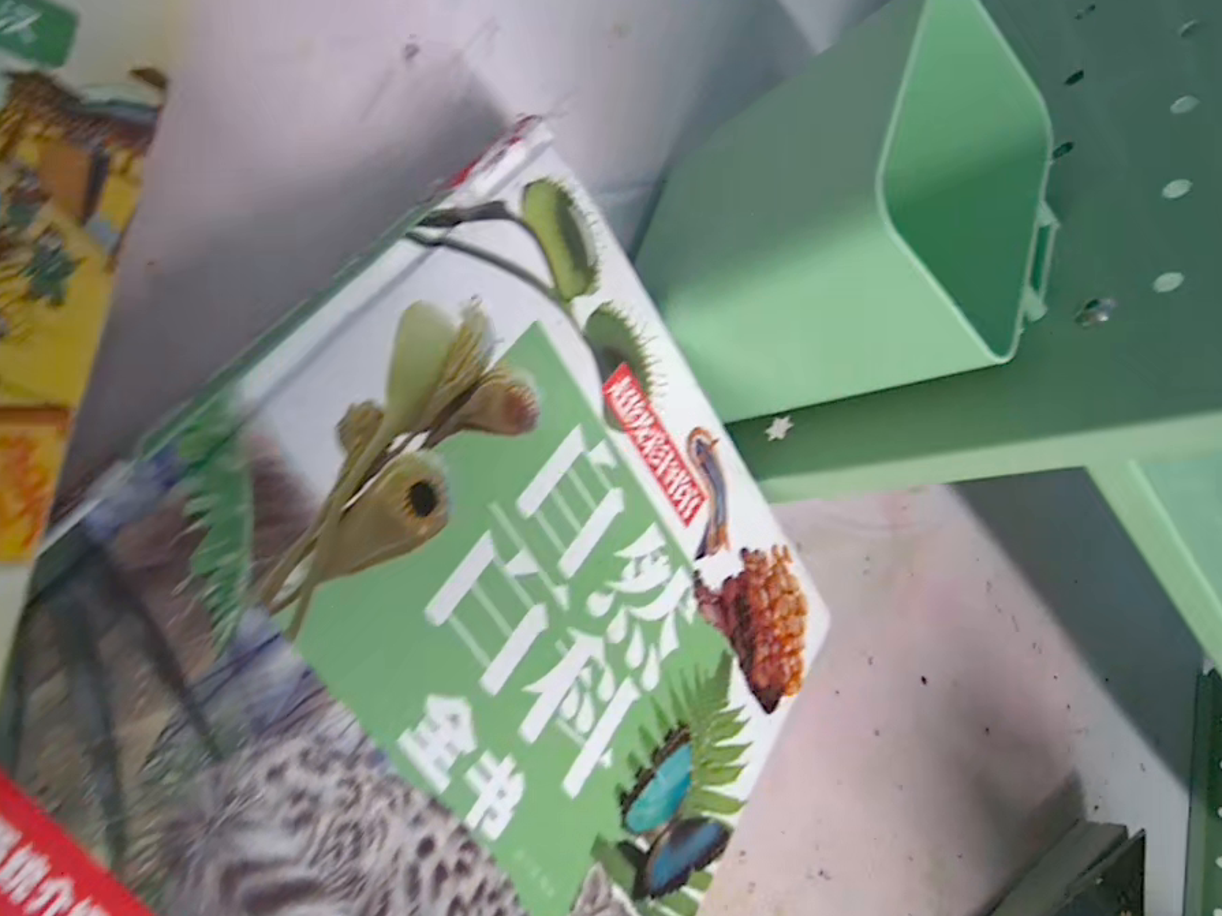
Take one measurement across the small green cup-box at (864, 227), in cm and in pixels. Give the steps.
True span ≈ 9.6 cm
Edges: (768, 93), (968, 370)
Span in the image = √((968 - 768)² + (370 - 93)²) = 342 px
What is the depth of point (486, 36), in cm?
27.4
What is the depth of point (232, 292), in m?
0.213
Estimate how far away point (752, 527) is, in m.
0.274
